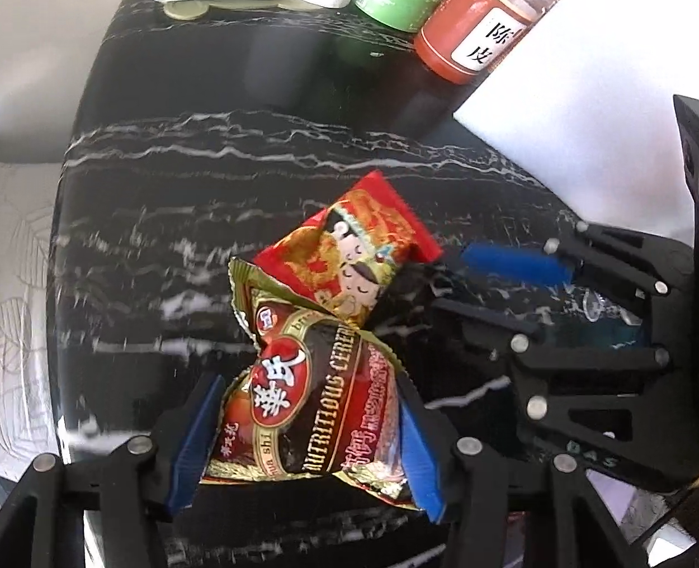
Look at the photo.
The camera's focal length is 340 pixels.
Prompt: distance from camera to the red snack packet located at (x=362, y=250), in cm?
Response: I'd estimate 13.9 cm.

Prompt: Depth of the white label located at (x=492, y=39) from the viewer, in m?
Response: The white label located at (x=492, y=39) sits about 0.182 m away.

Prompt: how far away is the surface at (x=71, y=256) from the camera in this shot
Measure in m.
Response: 0.121 m from the camera.

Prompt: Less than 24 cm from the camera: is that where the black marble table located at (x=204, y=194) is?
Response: Yes

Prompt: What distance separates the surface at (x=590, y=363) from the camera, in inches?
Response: 3.9 in.

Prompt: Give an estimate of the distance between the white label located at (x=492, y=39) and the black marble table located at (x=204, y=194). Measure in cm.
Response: I get 22.0 cm.

